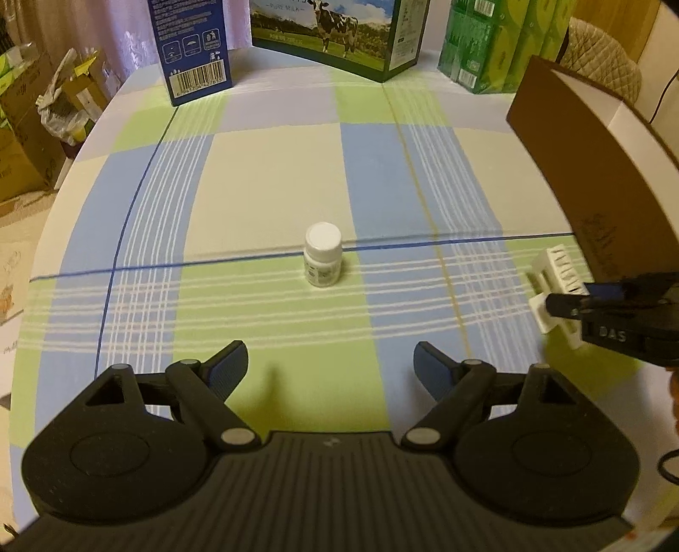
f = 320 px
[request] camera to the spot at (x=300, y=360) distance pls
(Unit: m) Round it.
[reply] 0.21 metres
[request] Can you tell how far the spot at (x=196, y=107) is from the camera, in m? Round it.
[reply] 0.36 metres
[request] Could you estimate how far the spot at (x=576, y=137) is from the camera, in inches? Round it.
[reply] 10 inches
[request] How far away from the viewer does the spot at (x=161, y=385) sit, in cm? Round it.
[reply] 9 centimetres
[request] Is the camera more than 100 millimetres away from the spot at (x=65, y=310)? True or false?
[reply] true
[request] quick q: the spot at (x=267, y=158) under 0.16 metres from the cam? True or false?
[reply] false
